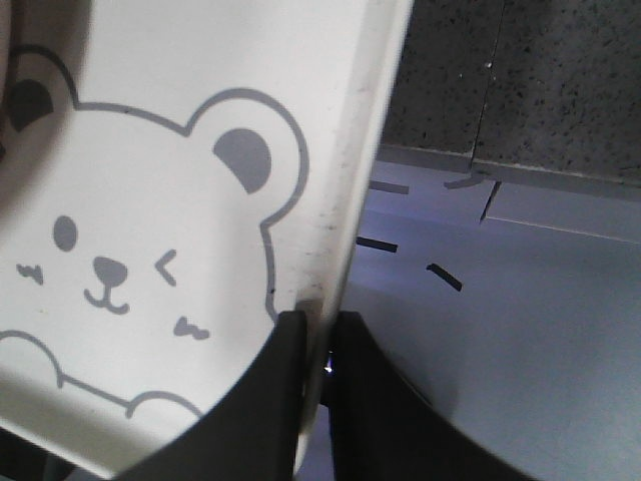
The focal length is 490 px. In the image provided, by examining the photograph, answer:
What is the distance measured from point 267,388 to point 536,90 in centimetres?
21.1

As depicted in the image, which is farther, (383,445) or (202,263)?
(202,263)

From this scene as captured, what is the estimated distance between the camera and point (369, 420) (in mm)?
73

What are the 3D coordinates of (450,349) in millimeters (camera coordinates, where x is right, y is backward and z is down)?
(267, -1030, 255)

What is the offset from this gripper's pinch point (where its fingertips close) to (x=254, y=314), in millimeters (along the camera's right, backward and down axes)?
(-17, -5, -8)

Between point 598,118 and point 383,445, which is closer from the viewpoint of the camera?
point 383,445

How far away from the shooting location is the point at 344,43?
0.112 m

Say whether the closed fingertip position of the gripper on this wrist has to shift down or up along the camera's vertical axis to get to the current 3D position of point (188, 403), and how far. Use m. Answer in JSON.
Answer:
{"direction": "down", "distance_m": 0.018}

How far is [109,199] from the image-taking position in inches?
5.41

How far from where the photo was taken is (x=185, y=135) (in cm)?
12.7

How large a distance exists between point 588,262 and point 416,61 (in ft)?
2.824

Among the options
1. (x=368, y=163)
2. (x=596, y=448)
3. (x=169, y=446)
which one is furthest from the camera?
(x=596, y=448)

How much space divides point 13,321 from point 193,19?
107mm

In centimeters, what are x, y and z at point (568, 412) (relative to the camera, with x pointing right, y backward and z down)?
(47.4, -96.2, 35.8)

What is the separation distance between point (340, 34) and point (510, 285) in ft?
3.201

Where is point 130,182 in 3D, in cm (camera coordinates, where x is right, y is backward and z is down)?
(-5.1, -13.4, -1.2)

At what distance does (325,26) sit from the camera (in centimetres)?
11.3

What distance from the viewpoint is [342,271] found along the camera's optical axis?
114mm

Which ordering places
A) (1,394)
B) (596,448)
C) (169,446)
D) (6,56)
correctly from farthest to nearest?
1. (596,448)
2. (1,394)
3. (6,56)
4. (169,446)

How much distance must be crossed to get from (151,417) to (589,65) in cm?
23.2

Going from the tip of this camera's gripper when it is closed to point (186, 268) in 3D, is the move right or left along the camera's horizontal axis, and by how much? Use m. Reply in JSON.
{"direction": "left", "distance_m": 0.036}

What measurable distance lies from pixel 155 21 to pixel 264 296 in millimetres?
75

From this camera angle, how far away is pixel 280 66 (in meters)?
0.117

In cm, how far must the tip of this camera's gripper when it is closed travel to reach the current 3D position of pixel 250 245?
3.1

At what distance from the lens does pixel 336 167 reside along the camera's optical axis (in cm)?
11.4

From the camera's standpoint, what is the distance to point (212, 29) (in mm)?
121

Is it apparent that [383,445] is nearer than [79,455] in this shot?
Yes
